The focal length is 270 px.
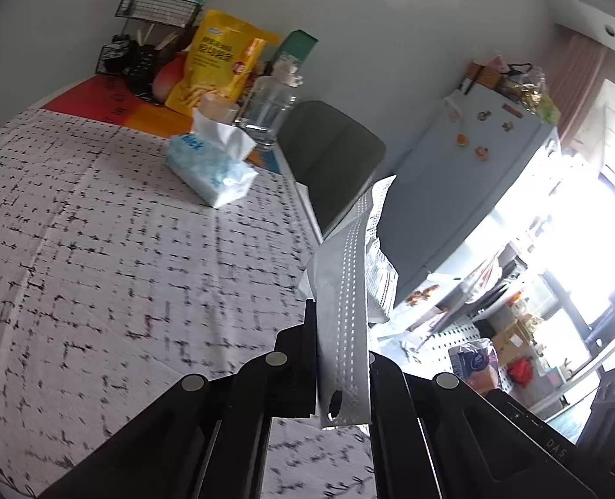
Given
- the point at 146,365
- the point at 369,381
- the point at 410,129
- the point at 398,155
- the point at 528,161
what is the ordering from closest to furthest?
the point at 369,381
the point at 146,365
the point at 528,161
the point at 410,129
the point at 398,155

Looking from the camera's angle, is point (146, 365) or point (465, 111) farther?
point (465, 111)

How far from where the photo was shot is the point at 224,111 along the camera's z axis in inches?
18.58

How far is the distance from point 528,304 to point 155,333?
3289 millimetres

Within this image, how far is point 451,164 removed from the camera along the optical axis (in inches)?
39.91

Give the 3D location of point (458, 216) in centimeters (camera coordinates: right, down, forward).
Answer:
(62.6, -13.3, 97.9)

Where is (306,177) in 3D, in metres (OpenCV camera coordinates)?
(-0.003, -0.258, 0.943)

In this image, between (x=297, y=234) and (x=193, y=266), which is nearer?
(x=193, y=266)

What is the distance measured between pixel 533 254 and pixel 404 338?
1.346m

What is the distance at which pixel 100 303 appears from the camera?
194 millimetres

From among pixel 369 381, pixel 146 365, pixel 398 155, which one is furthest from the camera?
pixel 398 155

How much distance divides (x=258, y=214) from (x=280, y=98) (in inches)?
12.64

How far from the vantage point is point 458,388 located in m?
0.065

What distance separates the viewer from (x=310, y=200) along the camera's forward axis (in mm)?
905

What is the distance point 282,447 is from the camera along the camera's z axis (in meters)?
0.195

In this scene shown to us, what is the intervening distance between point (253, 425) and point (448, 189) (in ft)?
3.909

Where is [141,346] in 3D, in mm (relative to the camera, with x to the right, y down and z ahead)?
(-149, 88, 196)

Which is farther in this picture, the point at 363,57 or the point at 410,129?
the point at 410,129

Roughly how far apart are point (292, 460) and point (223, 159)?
1.283 feet

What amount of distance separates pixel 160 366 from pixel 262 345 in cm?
11.2

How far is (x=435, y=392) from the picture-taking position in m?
0.066

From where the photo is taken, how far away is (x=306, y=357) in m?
0.085

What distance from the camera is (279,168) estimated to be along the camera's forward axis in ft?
2.047
